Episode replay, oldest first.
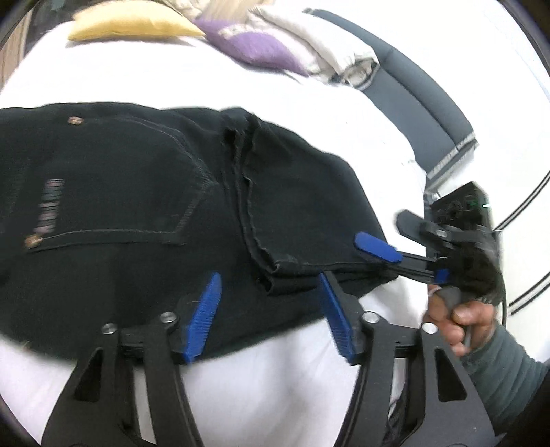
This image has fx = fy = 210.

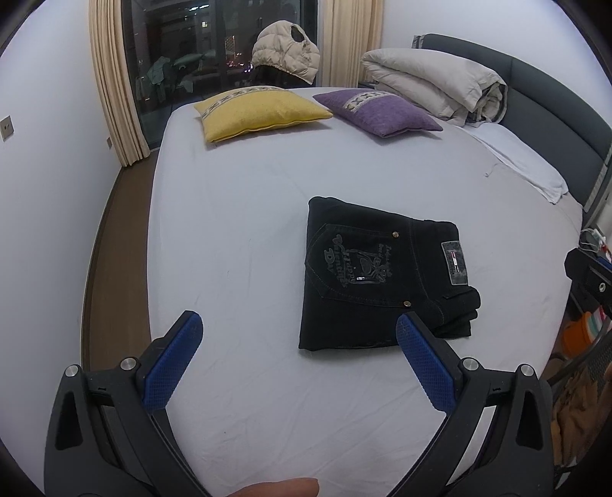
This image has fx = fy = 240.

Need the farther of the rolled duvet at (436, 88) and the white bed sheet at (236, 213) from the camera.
The rolled duvet is further.
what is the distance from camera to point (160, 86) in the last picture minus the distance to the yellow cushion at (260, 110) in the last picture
121.7 centimeters behind.
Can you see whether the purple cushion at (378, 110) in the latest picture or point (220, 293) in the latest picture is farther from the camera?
The farther one is the purple cushion at (378, 110) in the latest picture.
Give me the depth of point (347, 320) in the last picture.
Roughly 19.8 centimeters.
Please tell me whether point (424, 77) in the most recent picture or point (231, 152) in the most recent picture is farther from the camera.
Farther: point (424, 77) in the most recent picture
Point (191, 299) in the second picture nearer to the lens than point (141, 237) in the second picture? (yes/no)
Yes.
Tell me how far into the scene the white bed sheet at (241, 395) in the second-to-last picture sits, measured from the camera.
Looks like 10.0 centimeters.
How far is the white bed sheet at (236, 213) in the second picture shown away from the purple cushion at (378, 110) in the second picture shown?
About 58.1 centimeters.
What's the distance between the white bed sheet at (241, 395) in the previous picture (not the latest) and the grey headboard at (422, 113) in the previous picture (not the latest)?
About 189.3 centimeters, straight-line.
